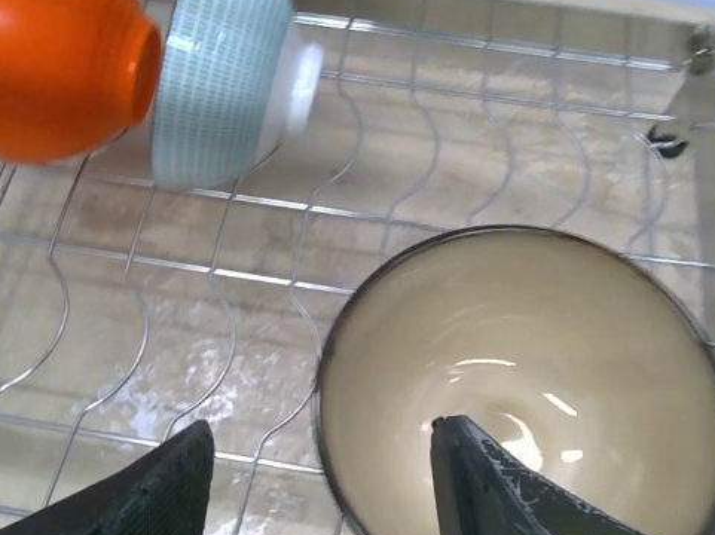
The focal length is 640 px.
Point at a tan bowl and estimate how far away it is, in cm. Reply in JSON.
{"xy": [512, 330], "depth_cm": 23.1}
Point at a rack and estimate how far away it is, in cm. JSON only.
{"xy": [100, 308], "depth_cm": 33.3}
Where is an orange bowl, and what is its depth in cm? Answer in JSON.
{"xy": [61, 52], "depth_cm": 24.5}
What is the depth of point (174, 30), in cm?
23.2
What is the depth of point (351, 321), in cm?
20.5
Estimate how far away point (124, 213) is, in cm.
35.5
